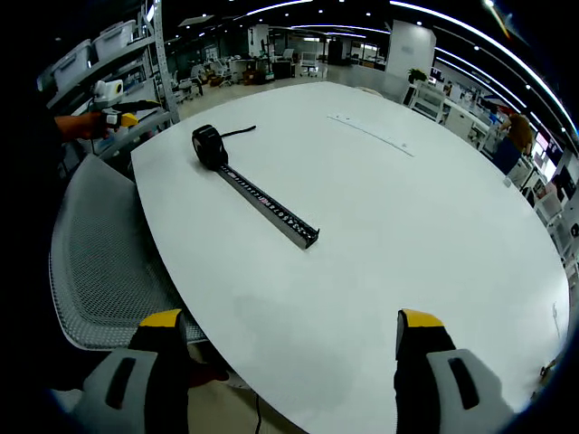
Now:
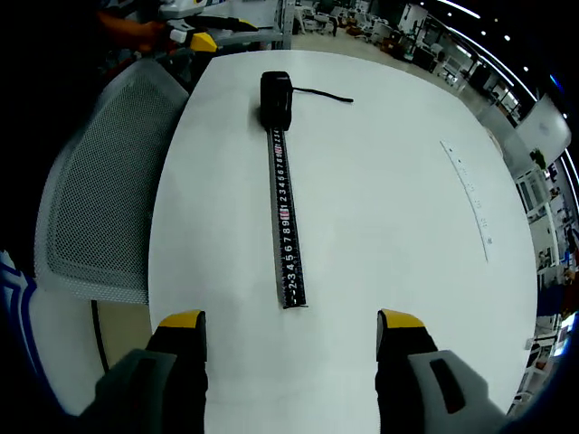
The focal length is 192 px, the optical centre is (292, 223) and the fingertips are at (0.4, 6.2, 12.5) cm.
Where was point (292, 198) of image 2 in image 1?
[262, 191]
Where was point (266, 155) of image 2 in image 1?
[227, 184]
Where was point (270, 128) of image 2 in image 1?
[217, 168]
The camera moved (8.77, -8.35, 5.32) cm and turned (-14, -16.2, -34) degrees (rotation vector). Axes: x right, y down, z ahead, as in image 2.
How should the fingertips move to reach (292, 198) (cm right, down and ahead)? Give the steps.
Match in image 1: (262, 191)
Lens distortion: small
Corrected for the turn = (262, 191) rotated by (14, 16.2, 34) degrees = (353, 145)
Shift in x = 353 - 292 = 61 px
Pixels from centre = 353 - 292 = 61 px
Depth = (focal length * move right - pixels from centre * move ahead) / shift = (192 * 8.77 - 61 * 5.32) / 61 = (1683.84 - 324.52) / 61 = 1359.32 / 61 = 22.3 cm
Right of the camera = (x - centre x) * depth / focal length = (292 - 292) * 22.3 / 192 = 0.0 cm
Down from the camera = (y - centre y) * depth / focal length = (198 - 223) * 22.3 / 192 = -2.9 cm
From the fingertips = (right, down, depth) - fingertips = (0.0, -2.9, 22.3) - (0.4, 6.2, 12.5) = (-0.4, -9.1, 9.8) cm
Between the fingers? no
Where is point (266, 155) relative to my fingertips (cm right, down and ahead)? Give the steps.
Match in image 1: (227, 184)
Lens distortion: small
Corrected for the turn = (227, 184) rotated by (14, 16.2, 34) degrees = (326, 120)
Shift in x = 326 - 266 = 60 px
Pixels from centre = 326 - 292 = 34 px
Depth = (focal length * move right - pixels from centre * move ahead) / shift = (192 * 8.77 - 34 * 5.32) / 60 = (1683.84 - 180.88) / 60 = 1502.96 / 60 = 25.0 cm
Right of the camera ≈ -3.6 cm
Down from the camera ≈ -9.3 cm
From the fingertips = (right, down, depth) - fingertips = (-3.6, -9.3, 25.0) - (0.4, 6.2, 12.5) = (-4.0, -15.5, 12.5) cm
Between the fingers? no
